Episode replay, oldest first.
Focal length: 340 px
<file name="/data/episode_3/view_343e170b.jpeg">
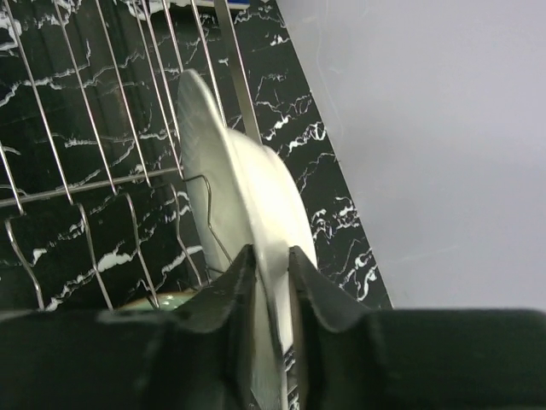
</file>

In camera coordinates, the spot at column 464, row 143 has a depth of 388 millimeters.
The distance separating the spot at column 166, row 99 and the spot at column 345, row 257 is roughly 336 millimeters.
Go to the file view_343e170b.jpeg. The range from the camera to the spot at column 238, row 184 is 129 millimeters.
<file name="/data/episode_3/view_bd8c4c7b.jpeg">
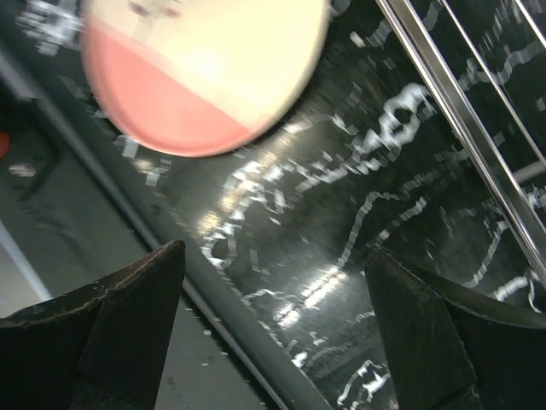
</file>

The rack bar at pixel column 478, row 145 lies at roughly 213 millimeters from the camera.
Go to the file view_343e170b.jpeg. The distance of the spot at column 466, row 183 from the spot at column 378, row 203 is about 130 millimeters.
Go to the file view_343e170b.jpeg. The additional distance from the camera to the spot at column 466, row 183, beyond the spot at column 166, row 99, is 85 millimeters.
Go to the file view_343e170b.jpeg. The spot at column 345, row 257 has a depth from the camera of 513 millimeters.
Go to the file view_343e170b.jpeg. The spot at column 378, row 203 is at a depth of 512 millimeters.
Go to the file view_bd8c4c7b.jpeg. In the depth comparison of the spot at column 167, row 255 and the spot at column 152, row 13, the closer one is the spot at column 167, row 255.
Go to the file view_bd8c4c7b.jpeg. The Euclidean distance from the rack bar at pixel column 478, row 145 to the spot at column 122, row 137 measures 282 millimeters.
